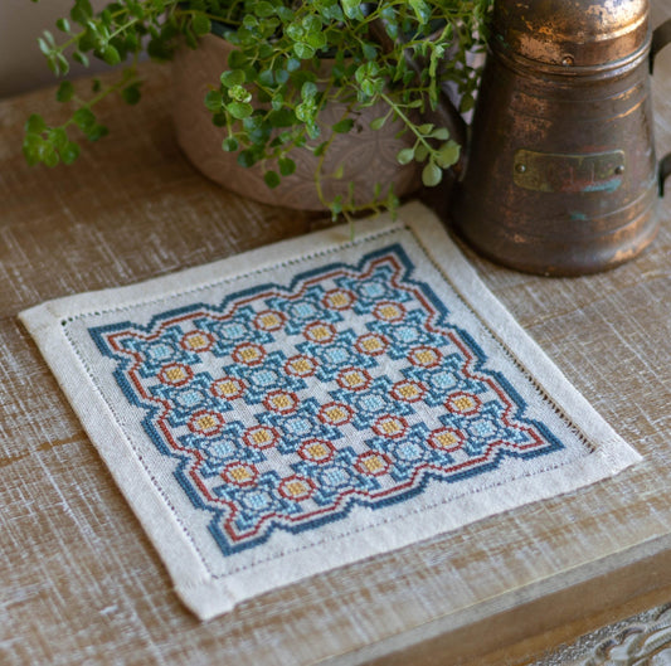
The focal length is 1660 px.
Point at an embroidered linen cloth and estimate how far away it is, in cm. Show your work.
Position in the image: (317, 406)
Edges: (71, 400), (589, 406)
Span in the image = √((589 - 71)² + (406 - 400)²) = 518 px
Real span ≈ 23.6 cm
Depth = focal length × real span / span in the image = 1660 × 23.6 / 518 = 75.6 cm
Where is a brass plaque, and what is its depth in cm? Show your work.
Position in the image: (569, 171)
Edges: (513, 170), (623, 171)
Span in the image = √((623 - 513)² + (171 - 170)²) = 110 px
Real span ≈ 5.2 cm
Depth = focal length × real span / span in the image = 1660 × 5.2 / 110 = 78.5 cm
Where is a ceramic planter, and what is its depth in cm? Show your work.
Position in the image: (297, 186)
Edges: (174, 103), (413, 189)
Span in the image = √((413 - 174)² + (189 - 103)²) = 254 px
Real span ≈ 12.8 cm
Depth = focal length × real span / span in the image = 1660 × 12.8 / 254 = 83.7 cm
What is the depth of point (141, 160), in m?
0.894
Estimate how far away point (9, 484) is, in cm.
72.3
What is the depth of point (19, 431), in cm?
74.5
